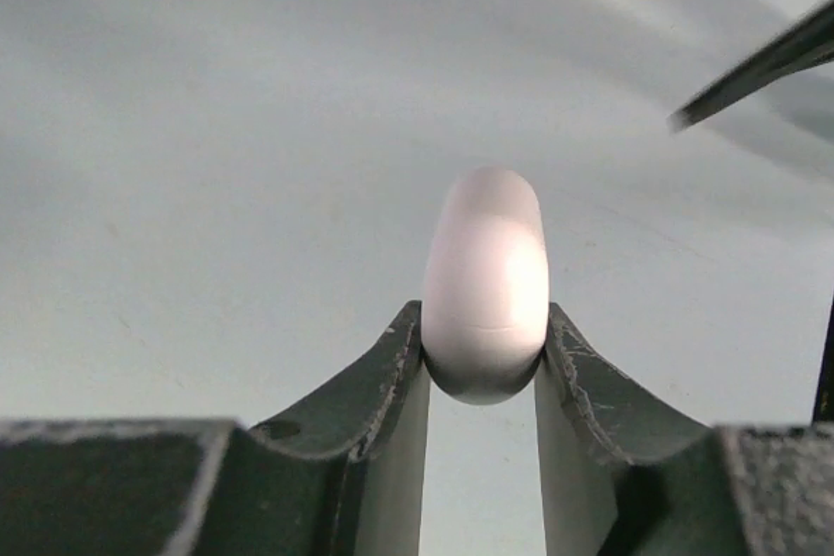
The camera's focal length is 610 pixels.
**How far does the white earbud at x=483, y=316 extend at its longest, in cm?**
4.8cm

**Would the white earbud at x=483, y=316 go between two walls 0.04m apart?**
yes

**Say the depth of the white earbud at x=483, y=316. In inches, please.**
4.2in

